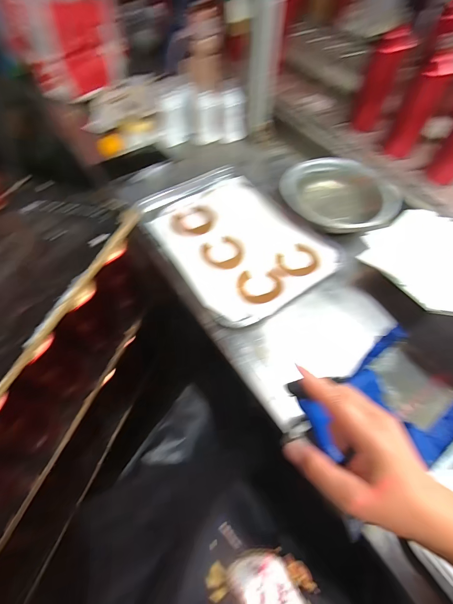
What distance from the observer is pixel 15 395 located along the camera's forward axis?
463mm

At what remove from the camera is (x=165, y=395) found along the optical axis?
742 millimetres

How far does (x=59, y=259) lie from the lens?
45.3 cm

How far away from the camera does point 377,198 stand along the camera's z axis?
0.572 m

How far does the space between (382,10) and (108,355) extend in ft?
5.377

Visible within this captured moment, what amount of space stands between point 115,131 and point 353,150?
55.4 cm

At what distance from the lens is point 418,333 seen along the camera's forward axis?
436mm

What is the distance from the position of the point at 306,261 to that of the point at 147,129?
0.500 metres

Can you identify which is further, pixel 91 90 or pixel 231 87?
pixel 91 90

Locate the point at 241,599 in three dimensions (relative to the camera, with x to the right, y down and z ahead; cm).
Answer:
(1.0, 20.0, 20.1)

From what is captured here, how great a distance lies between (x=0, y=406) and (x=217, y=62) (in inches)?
30.54

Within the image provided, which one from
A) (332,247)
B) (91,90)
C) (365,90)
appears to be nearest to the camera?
(332,247)

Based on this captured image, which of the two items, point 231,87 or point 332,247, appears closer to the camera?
point 332,247

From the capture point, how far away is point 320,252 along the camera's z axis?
0.530 m

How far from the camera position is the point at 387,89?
0.675 meters

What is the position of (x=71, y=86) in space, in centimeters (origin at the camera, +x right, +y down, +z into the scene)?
(-42.9, -59.5, 82.6)

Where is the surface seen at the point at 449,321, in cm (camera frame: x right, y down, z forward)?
(29.5, 2.6, 39.7)

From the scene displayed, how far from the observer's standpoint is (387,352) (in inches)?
17.38

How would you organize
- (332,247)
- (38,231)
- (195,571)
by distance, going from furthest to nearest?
(332,247), (38,231), (195,571)

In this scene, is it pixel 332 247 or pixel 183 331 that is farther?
pixel 183 331

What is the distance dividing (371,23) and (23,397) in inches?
69.60

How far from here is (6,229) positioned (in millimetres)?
509

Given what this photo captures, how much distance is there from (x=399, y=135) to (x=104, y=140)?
0.681m
